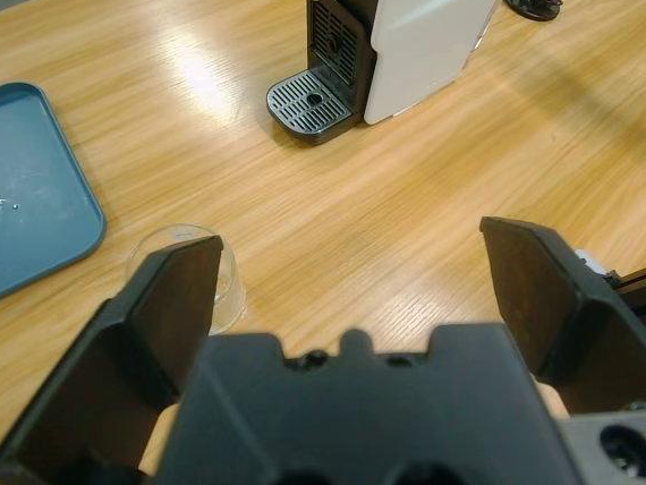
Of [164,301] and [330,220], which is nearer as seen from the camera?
[164,301]

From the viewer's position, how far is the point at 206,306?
0.111 meters

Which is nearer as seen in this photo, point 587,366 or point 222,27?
point 587,366

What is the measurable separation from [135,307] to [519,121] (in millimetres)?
521

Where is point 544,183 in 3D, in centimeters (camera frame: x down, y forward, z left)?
(-7.5, 41.1, -28.0)

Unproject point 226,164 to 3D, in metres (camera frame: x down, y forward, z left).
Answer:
(-0.084, 0.380, 0.105)

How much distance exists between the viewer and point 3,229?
32.6 cm

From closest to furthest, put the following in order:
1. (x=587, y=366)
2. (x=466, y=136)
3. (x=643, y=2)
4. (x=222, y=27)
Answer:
(x=587, y=366) → (x=466, y=136) → (x=222, y=27) → (x=643, y=2)

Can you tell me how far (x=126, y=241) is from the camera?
0.333 m

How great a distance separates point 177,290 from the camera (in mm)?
95

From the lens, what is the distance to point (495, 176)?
409mm

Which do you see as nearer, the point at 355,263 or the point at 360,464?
the point at 360,464

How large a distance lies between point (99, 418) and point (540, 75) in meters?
0.639

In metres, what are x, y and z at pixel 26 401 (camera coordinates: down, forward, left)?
(0.125, 0.267, 0.233)

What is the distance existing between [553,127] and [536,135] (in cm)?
3.6

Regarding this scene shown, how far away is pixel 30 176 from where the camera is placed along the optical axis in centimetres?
35.1

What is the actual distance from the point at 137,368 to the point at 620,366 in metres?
0.106

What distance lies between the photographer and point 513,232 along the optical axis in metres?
0.097

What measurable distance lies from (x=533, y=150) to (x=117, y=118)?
50.4 cm

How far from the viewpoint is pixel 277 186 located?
375mm

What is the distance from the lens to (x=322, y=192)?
1.238ft

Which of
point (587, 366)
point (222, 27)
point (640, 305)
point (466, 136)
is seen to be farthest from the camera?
point (222, 27)

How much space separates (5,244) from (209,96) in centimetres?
25.2
